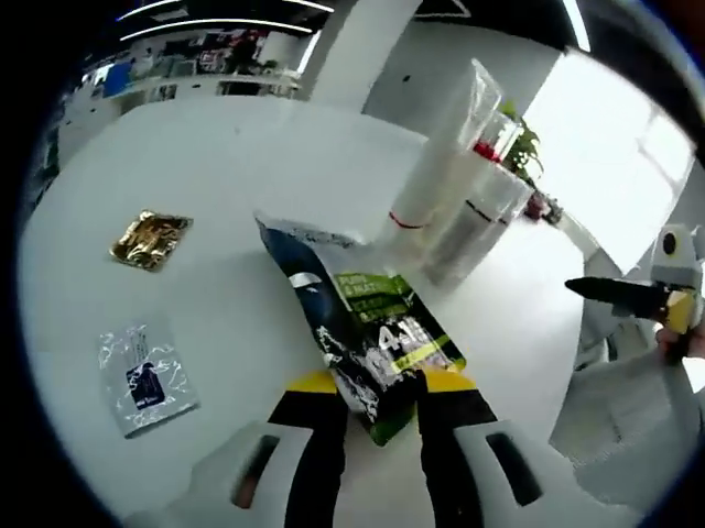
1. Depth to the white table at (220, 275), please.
13.3 centimetres
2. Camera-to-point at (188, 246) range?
13.4 centimetres
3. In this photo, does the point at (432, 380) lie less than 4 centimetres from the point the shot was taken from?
no
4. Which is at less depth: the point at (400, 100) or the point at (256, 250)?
the point at (256, 250)
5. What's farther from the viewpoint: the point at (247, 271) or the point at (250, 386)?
the point at (247, 271)
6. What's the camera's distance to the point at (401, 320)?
15.9 centimetres
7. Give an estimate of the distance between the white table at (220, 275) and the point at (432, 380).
14.3 centimetres
